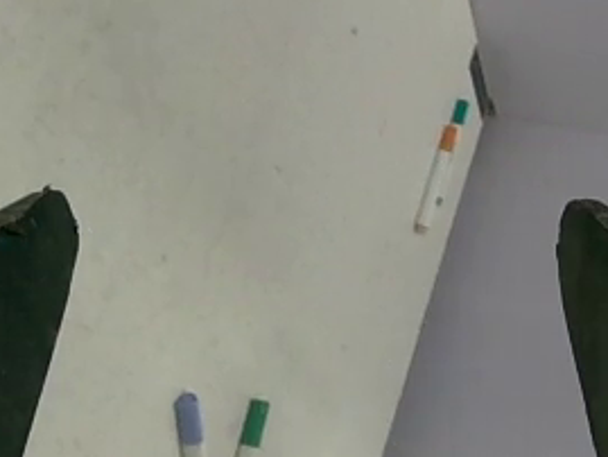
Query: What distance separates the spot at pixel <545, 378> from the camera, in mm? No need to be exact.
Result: Around 942 mm.
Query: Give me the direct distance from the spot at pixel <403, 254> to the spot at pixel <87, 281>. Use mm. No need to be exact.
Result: About 465 mm, straight-line.
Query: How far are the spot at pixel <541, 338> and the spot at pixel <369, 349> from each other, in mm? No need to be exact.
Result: ~240 mm
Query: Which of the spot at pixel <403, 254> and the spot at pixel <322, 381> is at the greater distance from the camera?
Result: The spot at pixel <403, 254>.
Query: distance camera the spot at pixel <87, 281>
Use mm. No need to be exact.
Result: Approximately 438 mm.
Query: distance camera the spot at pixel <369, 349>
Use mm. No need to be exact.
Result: 822 mm from the camera.
